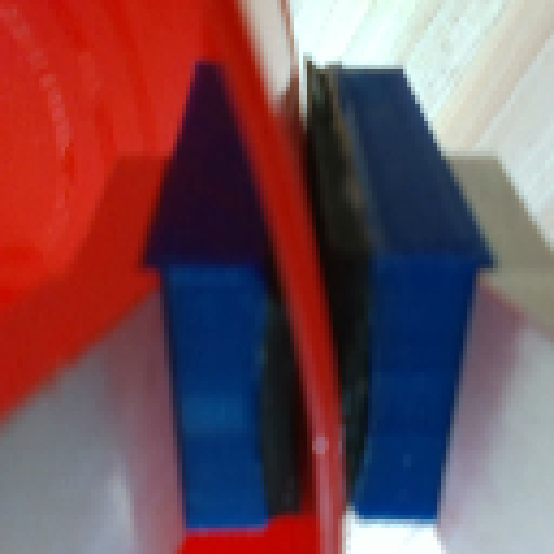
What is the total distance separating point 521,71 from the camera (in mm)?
330

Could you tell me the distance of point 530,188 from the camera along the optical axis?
363 millimetres

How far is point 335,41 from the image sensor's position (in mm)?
318

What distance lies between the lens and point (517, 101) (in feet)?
1.108

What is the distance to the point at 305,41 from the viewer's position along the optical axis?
31.6 centimetres

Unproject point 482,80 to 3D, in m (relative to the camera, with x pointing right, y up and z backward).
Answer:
(0.126, 0.090, -0.332)

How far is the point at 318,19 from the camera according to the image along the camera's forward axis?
31.3cm

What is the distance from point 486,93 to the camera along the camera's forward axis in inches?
13.19

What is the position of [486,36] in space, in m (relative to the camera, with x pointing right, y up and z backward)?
(0.124, 0.106, -0.321)

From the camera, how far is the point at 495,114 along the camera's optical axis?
341 mm
